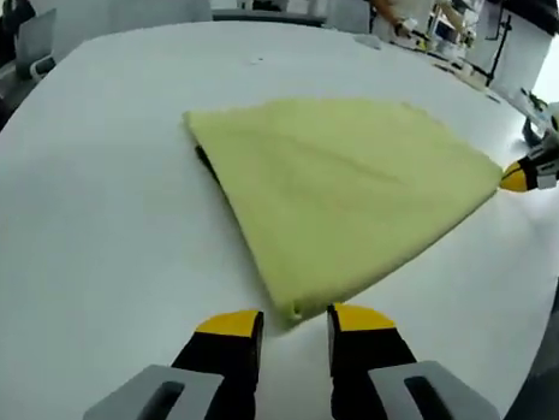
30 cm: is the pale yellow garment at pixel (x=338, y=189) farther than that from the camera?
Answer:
no
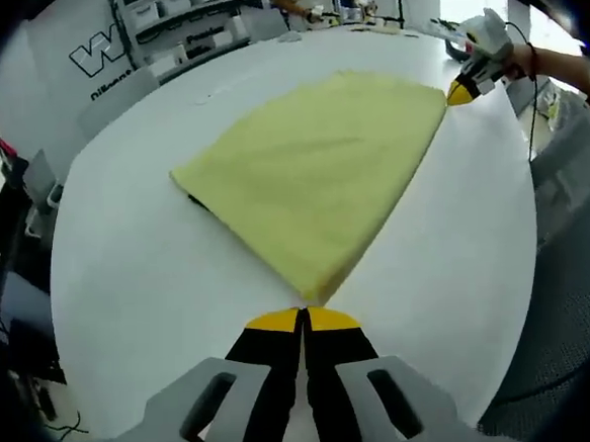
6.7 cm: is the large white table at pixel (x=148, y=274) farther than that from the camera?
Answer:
yes
